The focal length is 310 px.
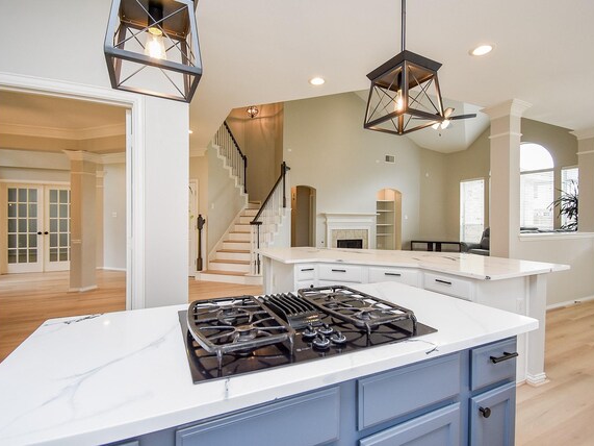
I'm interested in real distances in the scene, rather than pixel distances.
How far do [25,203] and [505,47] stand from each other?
8.85 metres

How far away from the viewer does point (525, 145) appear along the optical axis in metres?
7.40

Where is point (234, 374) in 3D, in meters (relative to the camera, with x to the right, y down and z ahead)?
(-0.15, 0.35, 0.72)

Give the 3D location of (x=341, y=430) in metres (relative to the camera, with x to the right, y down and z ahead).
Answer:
(0.12, 0.54, 0.81)

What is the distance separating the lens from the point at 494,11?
212 cm

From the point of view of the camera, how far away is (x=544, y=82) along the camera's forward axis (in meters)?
3.23

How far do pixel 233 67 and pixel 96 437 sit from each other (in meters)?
2.99

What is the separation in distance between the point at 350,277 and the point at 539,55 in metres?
2.50

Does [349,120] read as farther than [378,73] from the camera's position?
Yes

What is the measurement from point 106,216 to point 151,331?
24.8 ft

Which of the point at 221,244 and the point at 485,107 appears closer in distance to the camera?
the point at 485,107

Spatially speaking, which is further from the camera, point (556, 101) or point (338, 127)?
point (338, 127)

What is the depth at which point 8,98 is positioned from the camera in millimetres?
3569

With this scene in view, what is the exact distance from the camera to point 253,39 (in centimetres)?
242

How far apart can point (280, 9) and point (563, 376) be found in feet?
11.7

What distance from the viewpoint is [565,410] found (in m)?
2.15

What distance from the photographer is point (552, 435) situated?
6.22 feet

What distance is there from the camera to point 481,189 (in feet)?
27.6

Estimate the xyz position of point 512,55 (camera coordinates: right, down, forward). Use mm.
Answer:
(1841, -1430, 2693)

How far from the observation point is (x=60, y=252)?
716 cm

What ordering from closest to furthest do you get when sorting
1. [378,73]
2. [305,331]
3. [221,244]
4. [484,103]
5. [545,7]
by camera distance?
[305,331]
[378,73]
[545,7]
[484,103]
[221,244]

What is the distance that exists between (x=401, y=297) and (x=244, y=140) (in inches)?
315

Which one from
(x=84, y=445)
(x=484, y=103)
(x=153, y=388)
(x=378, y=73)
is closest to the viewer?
(x=84, y=445)
